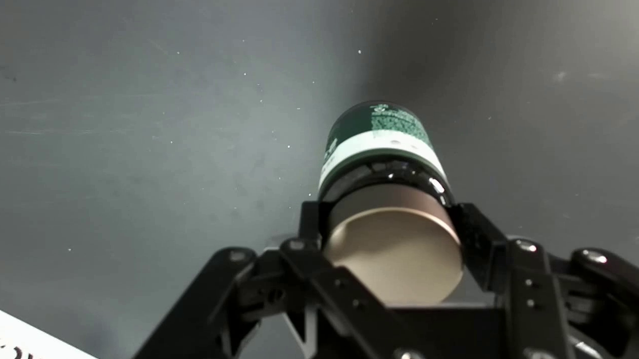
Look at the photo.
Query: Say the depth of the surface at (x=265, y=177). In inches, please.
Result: approx. 15.5 in
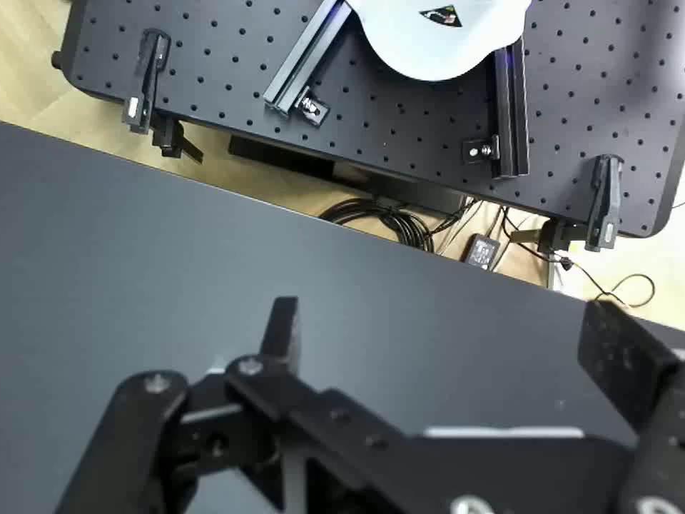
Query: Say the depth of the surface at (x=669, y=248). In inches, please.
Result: approx. 53.6 in
